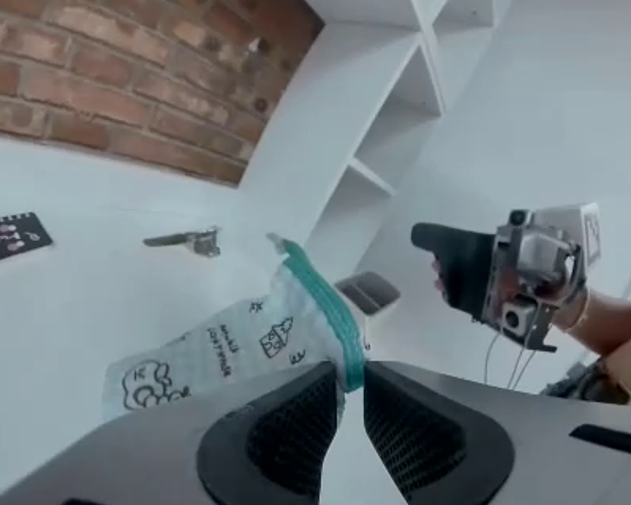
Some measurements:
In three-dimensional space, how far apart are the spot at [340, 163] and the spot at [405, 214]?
498 millimetres
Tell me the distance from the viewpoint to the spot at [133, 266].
288 millimetres
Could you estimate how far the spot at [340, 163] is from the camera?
376 millimetres
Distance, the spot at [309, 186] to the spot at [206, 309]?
258 millimetres
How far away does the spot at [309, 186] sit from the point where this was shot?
414 millimetres
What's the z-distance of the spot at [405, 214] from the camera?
792 millimetres
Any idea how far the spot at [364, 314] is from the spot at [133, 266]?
338 millimetres
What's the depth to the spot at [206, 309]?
301 millimetres
